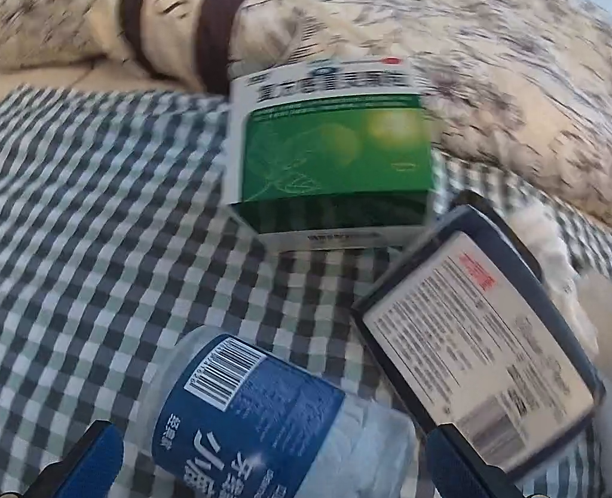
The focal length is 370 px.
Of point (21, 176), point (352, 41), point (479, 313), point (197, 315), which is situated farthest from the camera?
point (352, 41)

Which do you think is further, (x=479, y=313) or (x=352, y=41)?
(x=352, y=41)

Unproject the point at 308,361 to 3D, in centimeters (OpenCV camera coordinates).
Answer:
(0.1, 5.4, 17.4)

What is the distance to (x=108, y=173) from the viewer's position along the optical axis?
0.780ft

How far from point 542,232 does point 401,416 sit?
0.584 feet

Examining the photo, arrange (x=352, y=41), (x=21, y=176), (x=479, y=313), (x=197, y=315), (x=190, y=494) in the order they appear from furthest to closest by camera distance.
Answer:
(x=352, y=41)
(x=21, y=176)
(x=197, y=315)
(x=479, y=313)
(x=190, y=494)

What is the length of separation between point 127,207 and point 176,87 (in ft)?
0.551

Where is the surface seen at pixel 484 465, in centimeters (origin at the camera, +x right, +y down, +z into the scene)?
(4.8, 5.3, 7.5)

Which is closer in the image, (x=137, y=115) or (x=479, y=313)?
(x=479, y=313)

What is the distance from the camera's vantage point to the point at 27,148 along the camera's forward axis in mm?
240

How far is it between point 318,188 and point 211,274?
85 millimetres

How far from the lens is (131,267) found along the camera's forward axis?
0.193 meters

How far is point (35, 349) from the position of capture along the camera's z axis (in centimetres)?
14.9

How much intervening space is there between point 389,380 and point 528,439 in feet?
0.243

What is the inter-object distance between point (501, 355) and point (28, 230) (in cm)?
28.2

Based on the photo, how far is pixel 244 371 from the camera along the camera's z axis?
11.2 centimetres

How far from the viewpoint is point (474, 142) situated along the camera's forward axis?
29.4 centimetres

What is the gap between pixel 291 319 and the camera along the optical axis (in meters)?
0.188

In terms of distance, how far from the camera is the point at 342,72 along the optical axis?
0.162 meters

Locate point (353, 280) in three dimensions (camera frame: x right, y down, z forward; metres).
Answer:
(0.027, 0.017, 0.209)

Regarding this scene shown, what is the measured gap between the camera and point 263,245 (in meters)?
0.218

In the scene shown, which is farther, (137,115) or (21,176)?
(137,115)

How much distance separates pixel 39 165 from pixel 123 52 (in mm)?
153
